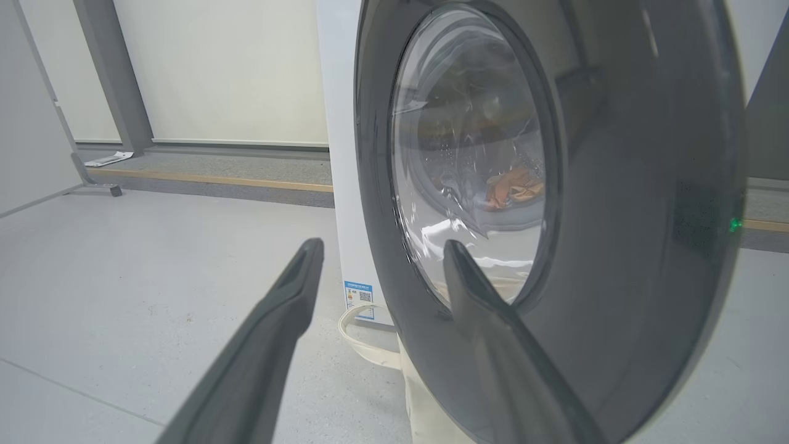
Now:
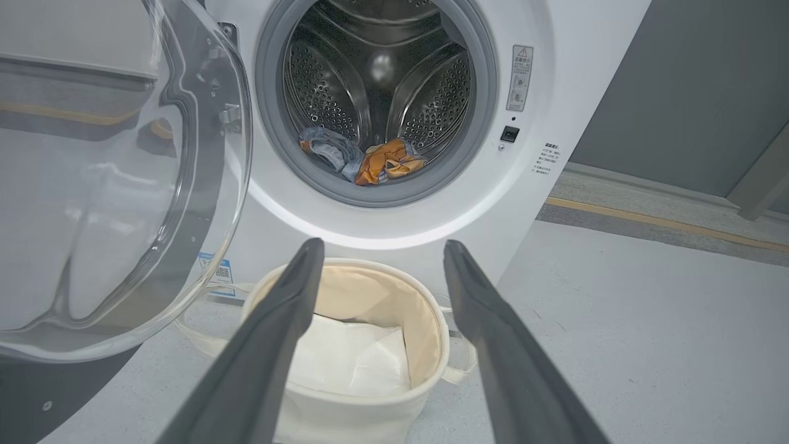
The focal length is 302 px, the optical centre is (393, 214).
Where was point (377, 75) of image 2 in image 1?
[488, 115]
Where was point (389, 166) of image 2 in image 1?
[514, 192]
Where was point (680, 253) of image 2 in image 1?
out of view
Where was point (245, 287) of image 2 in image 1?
[386, 310]
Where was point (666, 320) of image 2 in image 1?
out of view
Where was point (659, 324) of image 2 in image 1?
out of view
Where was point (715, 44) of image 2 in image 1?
out of view
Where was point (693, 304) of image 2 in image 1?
out of view
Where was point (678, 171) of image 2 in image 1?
out of view
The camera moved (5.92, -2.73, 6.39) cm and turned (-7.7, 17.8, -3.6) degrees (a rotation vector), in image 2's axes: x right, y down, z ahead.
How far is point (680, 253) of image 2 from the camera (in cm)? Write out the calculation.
Match in image 1: out of view, so can't triangulate
Estimated depth ≈ 123.3 cm
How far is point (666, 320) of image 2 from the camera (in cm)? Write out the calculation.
Match in image 1: out of view, so can't triangulate
Estimated depth ≈ 87.7 cm
